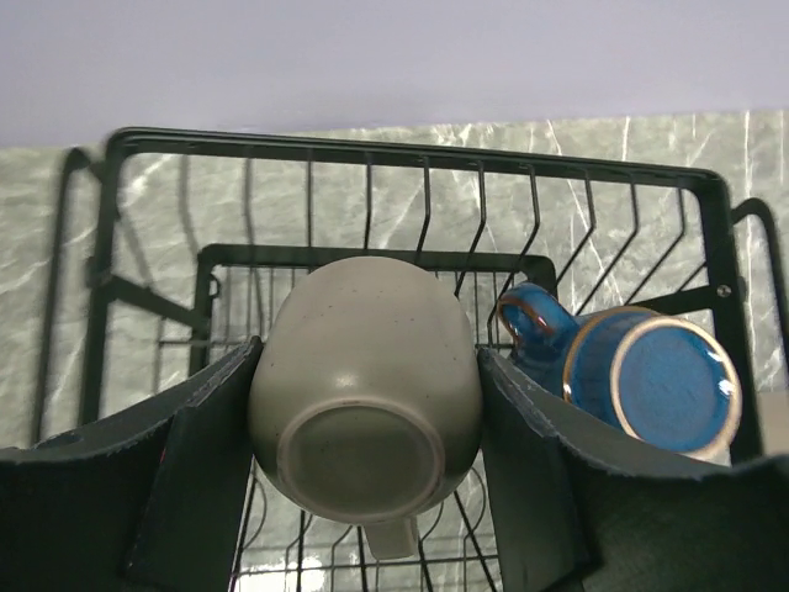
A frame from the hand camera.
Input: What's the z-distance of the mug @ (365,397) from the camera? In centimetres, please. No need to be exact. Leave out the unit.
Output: 11
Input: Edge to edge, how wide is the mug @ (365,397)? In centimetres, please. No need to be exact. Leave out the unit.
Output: 6
